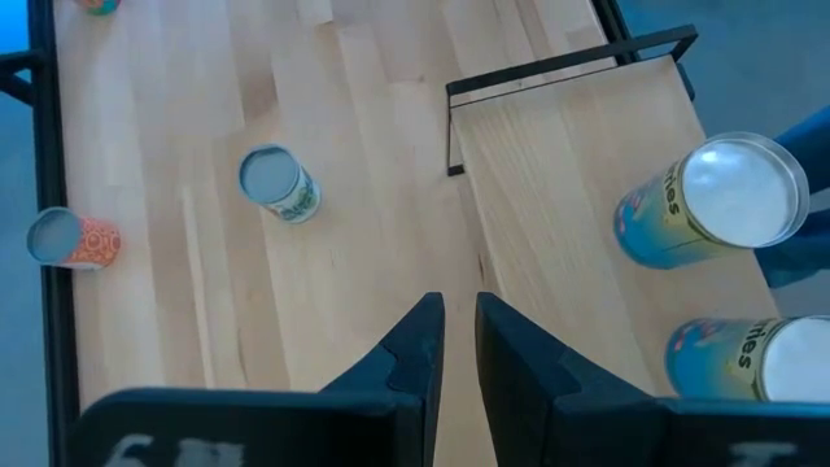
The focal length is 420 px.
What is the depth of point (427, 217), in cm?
49.6
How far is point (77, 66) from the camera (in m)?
0.569
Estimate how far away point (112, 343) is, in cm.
48.6
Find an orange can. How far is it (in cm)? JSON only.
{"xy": [73, 241], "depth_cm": 45.8}
